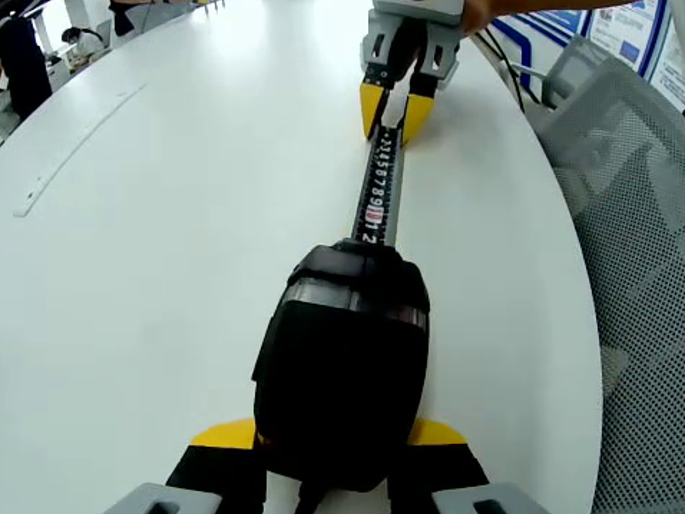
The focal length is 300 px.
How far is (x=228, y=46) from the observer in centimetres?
46.2

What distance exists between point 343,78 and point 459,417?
0.388 metres

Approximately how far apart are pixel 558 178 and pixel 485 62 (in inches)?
13.02

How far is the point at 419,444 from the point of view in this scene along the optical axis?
0.271 feet

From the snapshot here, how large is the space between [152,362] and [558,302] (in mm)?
279

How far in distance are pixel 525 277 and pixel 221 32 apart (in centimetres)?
80.6

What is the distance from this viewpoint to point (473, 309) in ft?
0.586

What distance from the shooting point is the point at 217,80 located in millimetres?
354

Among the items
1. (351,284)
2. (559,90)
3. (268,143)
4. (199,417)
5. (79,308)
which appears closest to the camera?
(351,284)

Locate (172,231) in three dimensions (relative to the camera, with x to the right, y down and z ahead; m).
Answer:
(-0.127, -0.021, 0.202)

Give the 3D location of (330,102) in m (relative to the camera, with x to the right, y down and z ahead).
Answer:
(-0.013, -0.171, 0.303)

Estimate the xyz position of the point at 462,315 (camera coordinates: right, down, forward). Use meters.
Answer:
(0.075, 0.036, 0.176)

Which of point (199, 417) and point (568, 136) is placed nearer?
point (199, 417)

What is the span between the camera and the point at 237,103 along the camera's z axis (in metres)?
0.306

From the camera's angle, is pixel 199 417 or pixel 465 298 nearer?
pixel 199 417

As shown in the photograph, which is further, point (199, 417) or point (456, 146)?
point (456, 146)

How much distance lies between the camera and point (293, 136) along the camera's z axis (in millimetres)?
264

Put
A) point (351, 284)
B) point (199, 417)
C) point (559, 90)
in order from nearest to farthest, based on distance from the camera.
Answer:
1. point (351, 284)
2. point (199, 417)
3. point (559, 90)

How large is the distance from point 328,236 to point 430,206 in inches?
3.22

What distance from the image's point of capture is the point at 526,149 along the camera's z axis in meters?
0.278

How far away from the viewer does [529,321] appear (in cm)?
17.5

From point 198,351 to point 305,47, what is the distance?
498 mm

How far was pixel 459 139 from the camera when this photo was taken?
27.4 centimetres
